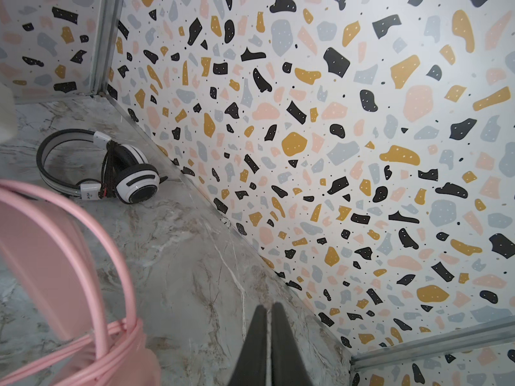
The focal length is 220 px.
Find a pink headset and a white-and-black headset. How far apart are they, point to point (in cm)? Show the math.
Pink headset: pixel (121, 365), depth: about 13.0 cm
White-and-black headset: pixel (129, 181), depth: about 48.4 cm
Offset across the image: about 25.3 cm
Depth offset = 48.4 - 13.0 = 35.4 cm
Distance = sqrt(offset across the image^2 + depth offset^2) = sqrt(25.3^2 + 35.4^2) = 43.5 cm
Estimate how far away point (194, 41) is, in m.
0.54
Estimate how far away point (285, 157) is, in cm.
56.7
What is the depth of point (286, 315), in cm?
64.5
